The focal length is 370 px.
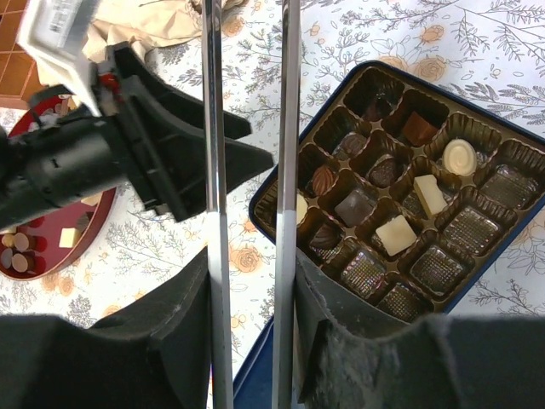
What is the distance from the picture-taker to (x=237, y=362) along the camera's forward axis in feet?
1.226

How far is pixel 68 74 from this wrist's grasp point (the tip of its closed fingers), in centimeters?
15.1

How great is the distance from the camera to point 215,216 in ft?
0.351

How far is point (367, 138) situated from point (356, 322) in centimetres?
30.2

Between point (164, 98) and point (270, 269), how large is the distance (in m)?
0.198

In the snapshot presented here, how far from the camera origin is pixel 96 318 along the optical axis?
46.7 centimetres

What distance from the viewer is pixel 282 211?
109 mm

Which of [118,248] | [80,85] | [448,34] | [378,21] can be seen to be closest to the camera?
[80,85]

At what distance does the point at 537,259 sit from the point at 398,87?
0.176 meters

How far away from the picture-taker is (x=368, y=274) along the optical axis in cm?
33.5

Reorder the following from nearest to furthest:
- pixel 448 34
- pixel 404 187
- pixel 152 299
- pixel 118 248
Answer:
pixel 152 299 → pixel 404 187 → pixel 448 34 → pixel 118 248

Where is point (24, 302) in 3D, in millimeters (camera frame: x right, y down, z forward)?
(-377, 149, 535)

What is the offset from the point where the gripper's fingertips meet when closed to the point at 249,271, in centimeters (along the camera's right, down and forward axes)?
(-1.7, 5.2, 24.4)

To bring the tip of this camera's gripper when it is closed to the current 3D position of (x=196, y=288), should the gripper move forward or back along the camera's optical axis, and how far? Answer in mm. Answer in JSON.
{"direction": "back", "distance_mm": 52}

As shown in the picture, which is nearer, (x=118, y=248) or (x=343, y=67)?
(x=343, y=67)

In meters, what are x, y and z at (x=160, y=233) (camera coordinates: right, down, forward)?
(-0.141, 0.036, 0.455)

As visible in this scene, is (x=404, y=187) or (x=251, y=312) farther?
(x=251, y=312)

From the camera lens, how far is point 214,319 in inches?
4.29

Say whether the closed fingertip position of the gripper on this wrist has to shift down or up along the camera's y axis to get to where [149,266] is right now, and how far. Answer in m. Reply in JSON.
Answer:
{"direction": "down", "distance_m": 0.057}

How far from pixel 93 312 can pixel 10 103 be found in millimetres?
440

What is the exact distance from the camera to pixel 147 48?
525 millimetres

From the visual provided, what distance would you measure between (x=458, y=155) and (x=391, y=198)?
64mm

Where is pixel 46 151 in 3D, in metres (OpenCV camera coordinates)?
(-0.148, -0.035, 0.232)

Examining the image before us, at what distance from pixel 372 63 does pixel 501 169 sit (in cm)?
13.8

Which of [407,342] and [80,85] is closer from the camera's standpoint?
[407,342]

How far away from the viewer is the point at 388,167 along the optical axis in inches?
13.69

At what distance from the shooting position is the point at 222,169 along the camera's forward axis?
10.8cm
